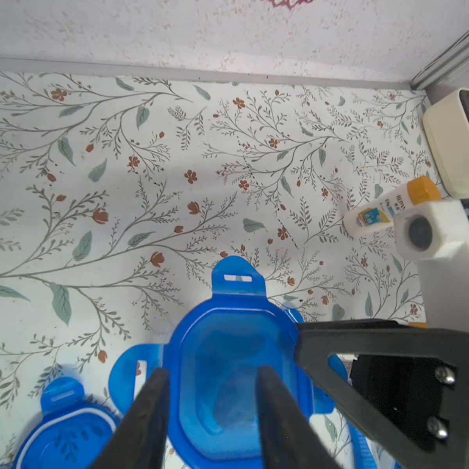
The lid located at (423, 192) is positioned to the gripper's right.
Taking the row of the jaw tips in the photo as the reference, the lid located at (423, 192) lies above it.
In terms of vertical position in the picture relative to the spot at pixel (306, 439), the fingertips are further up.
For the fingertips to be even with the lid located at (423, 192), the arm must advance 22.1 cm.
